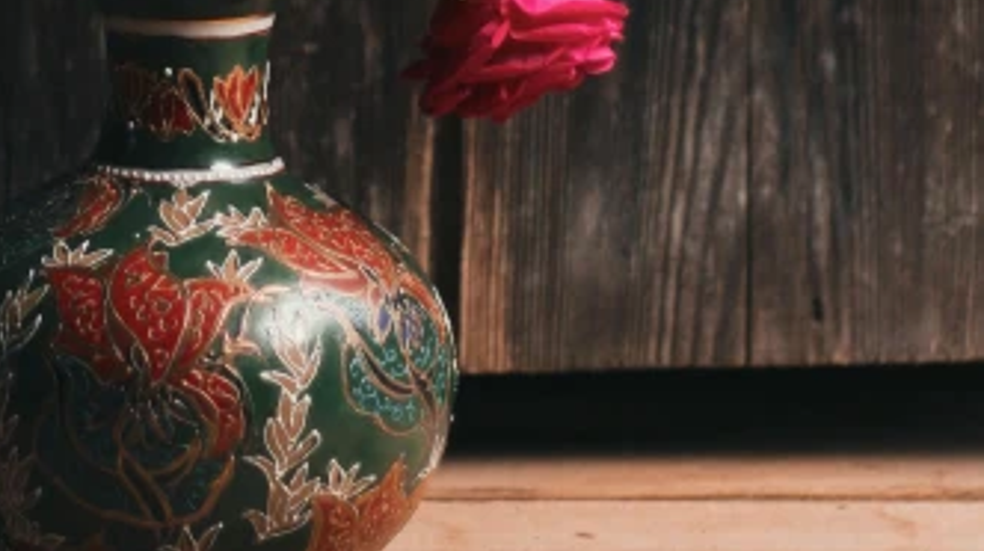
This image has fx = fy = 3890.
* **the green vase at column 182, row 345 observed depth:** 106.2 cm
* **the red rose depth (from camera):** 111.8 cm
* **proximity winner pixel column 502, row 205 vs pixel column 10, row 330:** pixel column 10, row 330
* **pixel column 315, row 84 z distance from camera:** 125.2 cm
